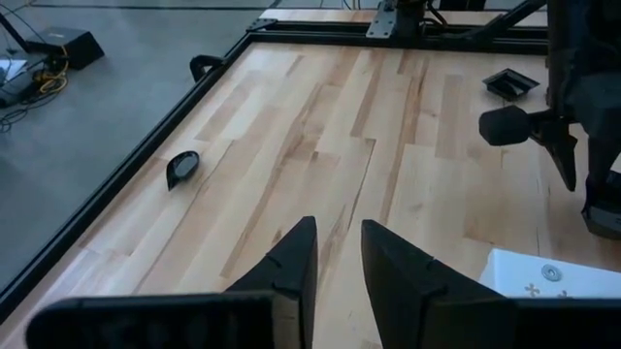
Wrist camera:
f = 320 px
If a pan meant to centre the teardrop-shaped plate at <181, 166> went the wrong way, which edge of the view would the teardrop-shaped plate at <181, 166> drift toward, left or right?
left
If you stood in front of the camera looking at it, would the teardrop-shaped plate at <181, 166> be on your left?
no
